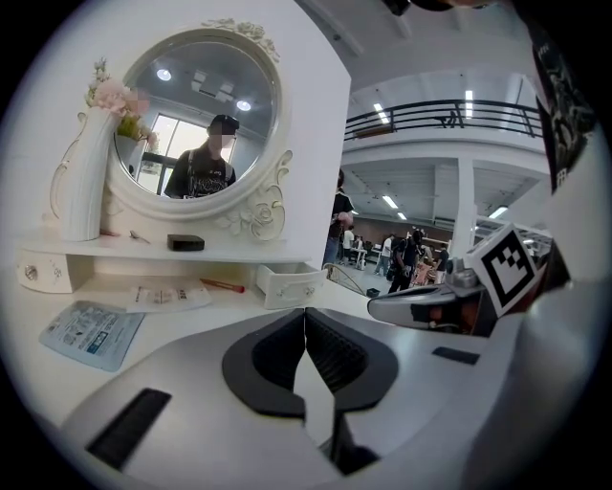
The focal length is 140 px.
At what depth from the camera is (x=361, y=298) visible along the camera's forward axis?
1.329ft

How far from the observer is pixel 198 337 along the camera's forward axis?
6.0 centimetres

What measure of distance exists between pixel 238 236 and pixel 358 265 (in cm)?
467.6

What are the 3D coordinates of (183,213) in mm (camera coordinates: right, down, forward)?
(-274, -65, 265)

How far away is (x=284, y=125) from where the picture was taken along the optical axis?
1.254ft

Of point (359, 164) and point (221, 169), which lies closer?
point (221, 169)

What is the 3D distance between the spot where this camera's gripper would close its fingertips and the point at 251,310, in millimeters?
194

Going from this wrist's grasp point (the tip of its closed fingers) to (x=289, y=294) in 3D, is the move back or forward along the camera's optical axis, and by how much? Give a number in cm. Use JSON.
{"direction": "forward", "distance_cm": 17.5}

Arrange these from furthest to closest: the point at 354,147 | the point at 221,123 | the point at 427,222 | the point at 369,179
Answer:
1. the point at 427,222
2. the point at 369,179
3. the point at 354,147
4. the point at 221,123

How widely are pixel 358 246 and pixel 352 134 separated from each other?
3.258m

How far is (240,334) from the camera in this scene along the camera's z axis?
6.8 cm

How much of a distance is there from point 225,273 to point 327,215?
20.24 inches

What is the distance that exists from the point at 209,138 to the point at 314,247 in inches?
21.82

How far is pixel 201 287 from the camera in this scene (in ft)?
0.878

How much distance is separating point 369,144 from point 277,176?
265.3 centimetres

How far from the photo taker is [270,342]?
0.069 meters

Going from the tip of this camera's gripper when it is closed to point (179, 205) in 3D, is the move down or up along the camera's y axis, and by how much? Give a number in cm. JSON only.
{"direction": "up", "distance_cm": 13.6}

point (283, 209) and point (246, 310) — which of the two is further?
point (283, 209)

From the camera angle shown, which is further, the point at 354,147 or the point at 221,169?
the point at 354,147

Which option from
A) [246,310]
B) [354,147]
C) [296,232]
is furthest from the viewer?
[354,147]

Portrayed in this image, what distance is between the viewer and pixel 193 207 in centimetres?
27.8

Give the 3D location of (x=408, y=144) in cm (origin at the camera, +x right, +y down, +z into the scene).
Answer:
(166.6, -156.8, 174.7)

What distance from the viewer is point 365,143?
222.2cm

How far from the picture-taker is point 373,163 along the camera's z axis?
2335 mm

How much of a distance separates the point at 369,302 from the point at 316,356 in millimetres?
103

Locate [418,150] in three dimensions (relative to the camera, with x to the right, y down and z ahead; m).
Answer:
(1.754, -1.424, 1.657)

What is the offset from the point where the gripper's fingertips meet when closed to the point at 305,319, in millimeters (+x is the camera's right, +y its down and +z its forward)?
(-7, 3, -12)
